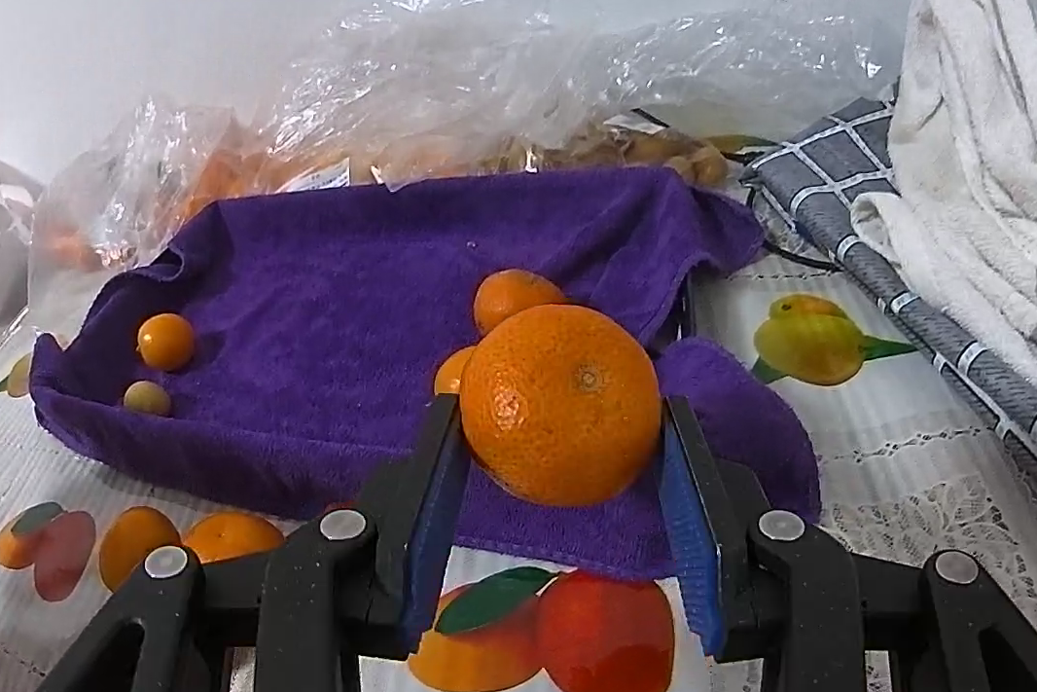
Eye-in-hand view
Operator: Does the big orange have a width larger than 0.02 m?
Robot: yep
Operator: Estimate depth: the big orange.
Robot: 0.10 m
